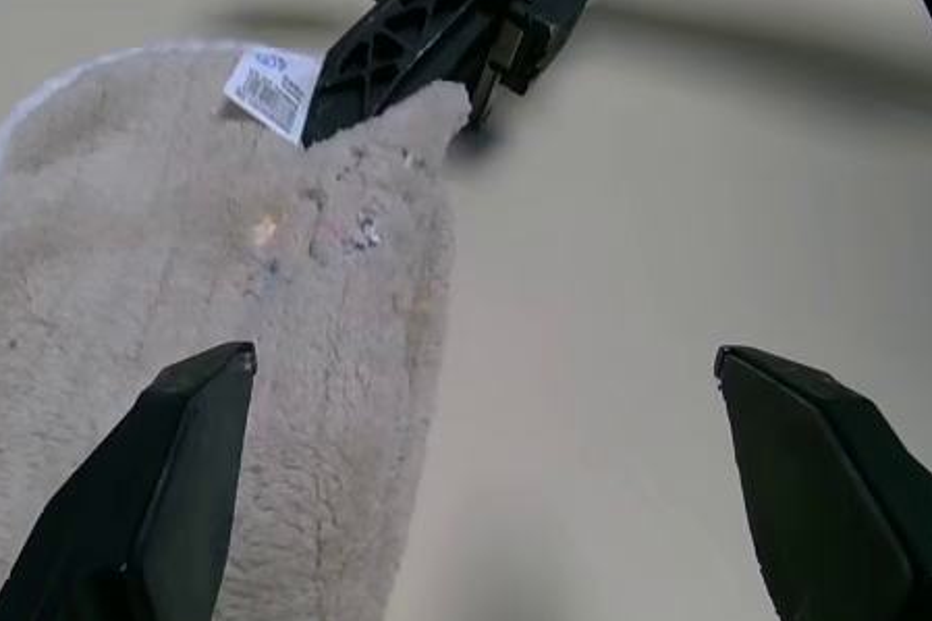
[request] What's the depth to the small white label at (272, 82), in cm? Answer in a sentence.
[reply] In this image, the depth of the small white label at (272, 82) is roughly 23.6 centimetres.
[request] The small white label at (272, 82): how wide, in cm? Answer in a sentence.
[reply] The true width of the small white label at (272, 82) is 2.3 centimetres.
